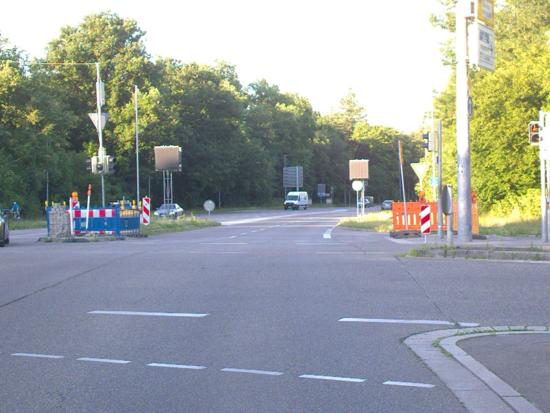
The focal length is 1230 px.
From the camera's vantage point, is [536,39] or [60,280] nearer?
[60,280]

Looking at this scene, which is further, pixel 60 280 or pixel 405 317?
pixel 60 280

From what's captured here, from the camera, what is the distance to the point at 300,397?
870cm

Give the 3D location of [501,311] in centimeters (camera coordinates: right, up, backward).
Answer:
(261, -121, -1416)

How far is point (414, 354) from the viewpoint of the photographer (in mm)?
10844

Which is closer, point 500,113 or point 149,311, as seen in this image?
point 149,311

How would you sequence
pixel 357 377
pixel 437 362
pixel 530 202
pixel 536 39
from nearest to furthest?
pixel 357 377, pixel 437 362, pixel 530 202, pixel 536 39

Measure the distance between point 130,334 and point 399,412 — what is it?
4.72 metres

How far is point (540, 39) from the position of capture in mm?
79123

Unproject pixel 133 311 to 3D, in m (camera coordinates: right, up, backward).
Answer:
(-1.70, -1.24, -14.73)

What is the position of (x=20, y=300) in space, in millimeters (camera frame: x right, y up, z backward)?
(-3355, -1231, -16168)

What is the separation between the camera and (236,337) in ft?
39.8

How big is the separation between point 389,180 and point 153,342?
2421 inches

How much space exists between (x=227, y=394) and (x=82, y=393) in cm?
106

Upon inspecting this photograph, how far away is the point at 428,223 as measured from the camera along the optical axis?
33.0 m

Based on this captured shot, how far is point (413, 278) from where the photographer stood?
1831 centimetres

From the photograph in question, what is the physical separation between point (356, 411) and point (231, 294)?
8.36 metres

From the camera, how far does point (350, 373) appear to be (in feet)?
32.1

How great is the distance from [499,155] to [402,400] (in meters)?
53.3

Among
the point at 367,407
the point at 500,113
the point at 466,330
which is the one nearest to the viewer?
the point at 367,407

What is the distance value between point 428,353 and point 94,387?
3296mm

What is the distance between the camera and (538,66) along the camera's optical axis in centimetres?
6471

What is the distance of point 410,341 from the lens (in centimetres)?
1172
